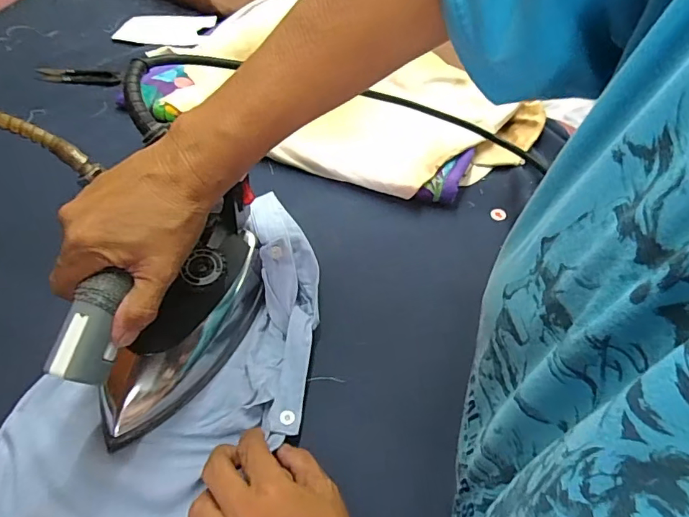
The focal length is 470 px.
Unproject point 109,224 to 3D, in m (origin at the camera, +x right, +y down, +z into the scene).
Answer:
(-0.131, -0.019, 0.264)

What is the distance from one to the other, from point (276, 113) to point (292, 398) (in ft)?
0.666

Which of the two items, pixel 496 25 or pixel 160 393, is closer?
pixel 496 25

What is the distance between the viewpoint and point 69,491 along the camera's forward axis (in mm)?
308

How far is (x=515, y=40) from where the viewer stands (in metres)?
0.241

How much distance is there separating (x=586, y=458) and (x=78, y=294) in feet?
0.850

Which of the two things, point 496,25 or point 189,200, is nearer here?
point 496,25

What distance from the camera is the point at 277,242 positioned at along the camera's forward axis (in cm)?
39.2

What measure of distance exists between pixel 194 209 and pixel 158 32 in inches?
18.90

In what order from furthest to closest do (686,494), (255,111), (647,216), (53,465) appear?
(53,465) → (255,111) → (647,216) → (686,494)

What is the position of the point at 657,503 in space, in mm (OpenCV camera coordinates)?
(88, 69, 133)

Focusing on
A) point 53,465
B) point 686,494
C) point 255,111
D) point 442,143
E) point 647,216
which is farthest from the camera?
point 442,143

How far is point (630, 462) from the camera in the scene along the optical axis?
142 mm

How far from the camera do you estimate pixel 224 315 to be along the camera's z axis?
0.392 metres

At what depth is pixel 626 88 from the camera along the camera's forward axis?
7.22 inches

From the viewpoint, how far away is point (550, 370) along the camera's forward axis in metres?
0.198

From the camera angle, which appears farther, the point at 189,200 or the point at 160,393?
the point at 160,393

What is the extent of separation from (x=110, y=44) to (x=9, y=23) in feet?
0.477

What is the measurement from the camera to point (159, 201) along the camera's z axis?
0.270 m

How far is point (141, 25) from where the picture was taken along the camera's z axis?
64.4 cm

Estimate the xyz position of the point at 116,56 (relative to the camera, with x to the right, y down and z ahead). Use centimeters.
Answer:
(-29.2, -25.9, 60.5)

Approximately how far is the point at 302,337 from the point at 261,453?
0.095 meters

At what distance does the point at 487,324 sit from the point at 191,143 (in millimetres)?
202
